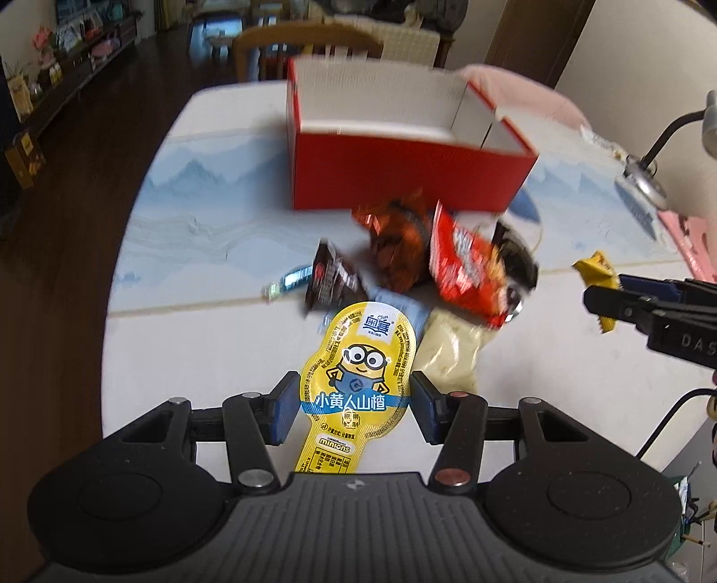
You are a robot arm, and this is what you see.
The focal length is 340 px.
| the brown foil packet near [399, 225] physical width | 6.1 centimetres. |
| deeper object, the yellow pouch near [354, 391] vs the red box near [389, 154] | The red box. |
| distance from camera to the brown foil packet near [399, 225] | 29.2 centimetres. |
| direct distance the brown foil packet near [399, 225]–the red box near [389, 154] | 7.7 centimetres. |
